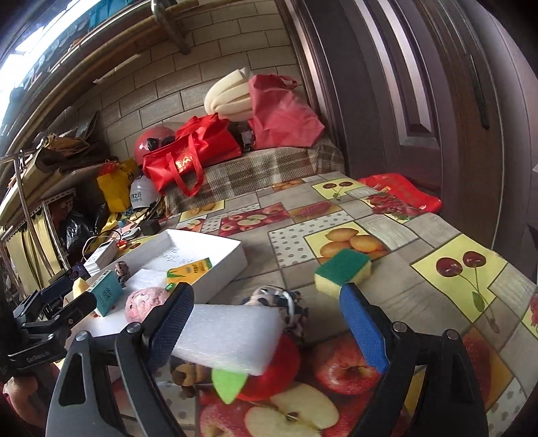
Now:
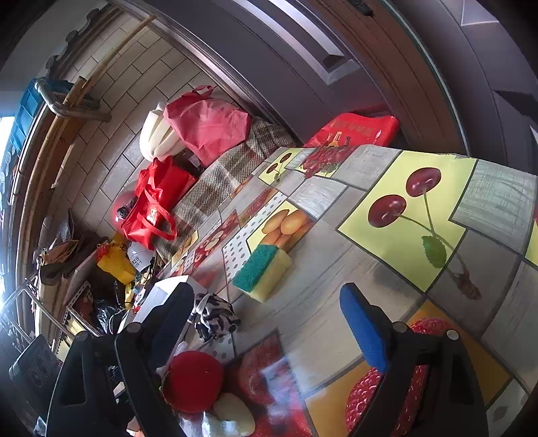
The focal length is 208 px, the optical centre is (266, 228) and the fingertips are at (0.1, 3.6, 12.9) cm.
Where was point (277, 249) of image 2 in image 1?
[368, 260]
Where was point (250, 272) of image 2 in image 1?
[344, 270]
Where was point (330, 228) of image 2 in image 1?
[404, 262]
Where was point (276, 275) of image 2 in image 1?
[357, 281]
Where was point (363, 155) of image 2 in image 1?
[432, 221]
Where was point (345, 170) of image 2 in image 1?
[416, 225]
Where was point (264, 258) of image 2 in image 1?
[357, 262]
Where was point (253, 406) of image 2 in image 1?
[336, 395]
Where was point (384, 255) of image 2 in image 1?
[449, 295]
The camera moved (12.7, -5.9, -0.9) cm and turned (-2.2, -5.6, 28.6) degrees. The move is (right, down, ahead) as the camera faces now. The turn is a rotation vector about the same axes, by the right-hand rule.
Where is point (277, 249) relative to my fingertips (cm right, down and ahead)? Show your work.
Same point in image 1: (368, 260)
Lens distortion: too large to triangulate
Depth ≈ 21.4 cm
Right of the camera = (x - centre x) × depth / focal length = (277 - 266) × 21.4 / 208 = 1.1 cm
Down from the camera = (y - centre y) × depth / focal length = (249 - 228) × 21.4 / 208 = 2.2 cm
From the fingertips = (right, down, depth) - fingertips = (1.1, 2.2, 21.4) - (0.1, 3.6, 12.9) = (1.0, -1.4, 8.5) cm
Is that point where the fingertips would close? no
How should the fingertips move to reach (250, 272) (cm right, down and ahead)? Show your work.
Same point in image 1: (344, 270)
Lens distortion: small
Without the rotation = (344, 270) rotated by (2.2, 5.6, -28.6) degrees = (376, 215)
Disparity in x = 376 - 250 = 126 px
Pixels from centre = 376 - 266 = 110 px
Depth = (focal length × move right - pixels from centre × move ahead) / disparity = (208 × 12.7 - 110 × (-0.9)) / 126 = (2641.6 - (-99)) / 126 = 2740.6 / 126 = 21.8 cm
Right of the camera = (x - centre x) × depth / focal length = (250 - 266) × 21.8 / 208 = -1.7 cm
Down from the camera = (y - centre y) × depth / focal length = (272 - 228) × 21.8 / 208 = 4.6 cm
From the fingertips = (right, down, depth) - fingertips = (-1.7, 4.6, 21.8) - (0.1, 3.6, 12.9) = (-1.8, 1.0, 8.9) cm
Is that point where the fingertips would close? no
